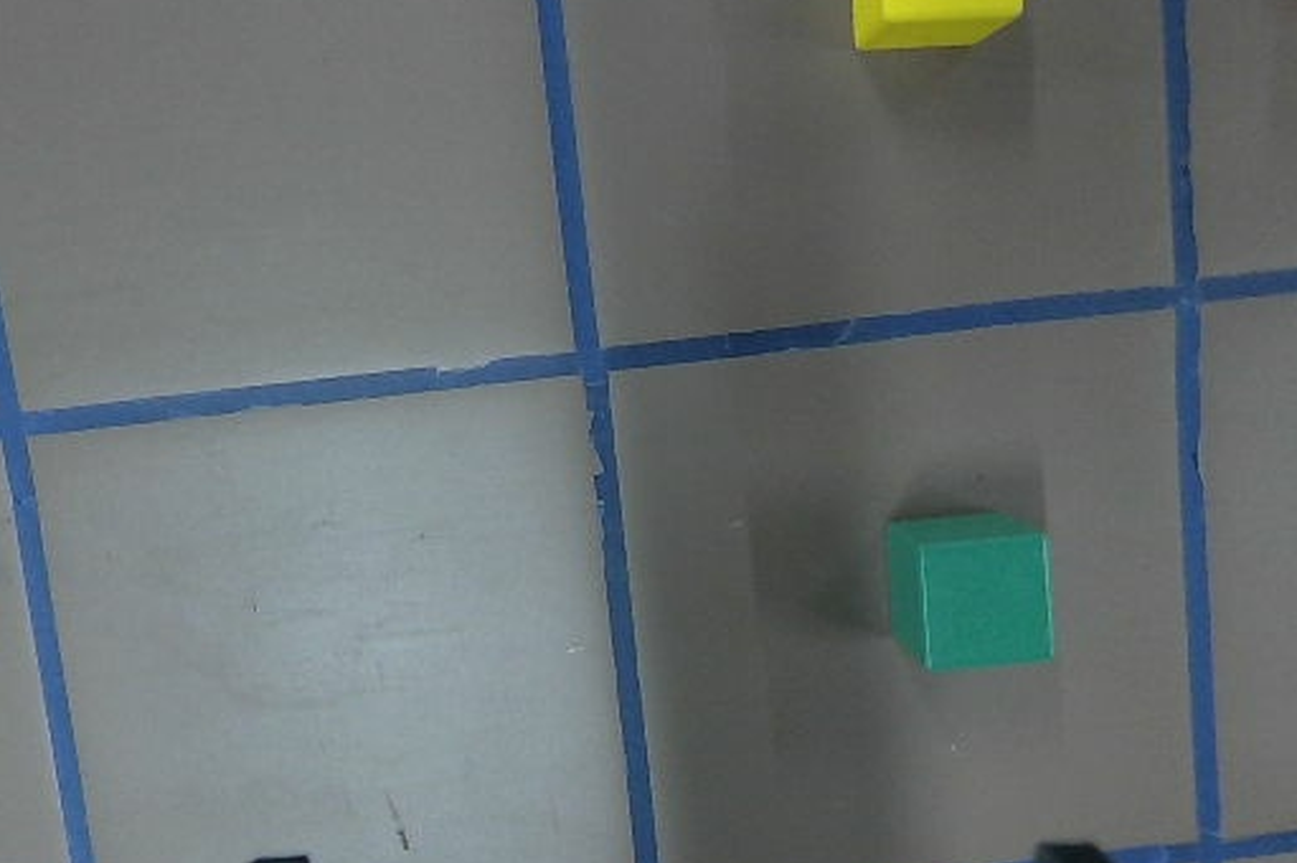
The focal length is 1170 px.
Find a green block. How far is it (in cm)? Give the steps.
Pixel: (968, 577)
Edges: (891, 596), (1050, 586)
Apparent size = √((1050 - 891)² + (596 - 586)²) = 159 px
Physical size ≈ 6.2 cm
Distance from the camera = focal length × physical size / apparent size = 1170 × 6.2 / 159 = 45.6 cm
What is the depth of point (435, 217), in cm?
47.1
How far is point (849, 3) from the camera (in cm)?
46.0
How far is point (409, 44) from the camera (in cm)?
46.3
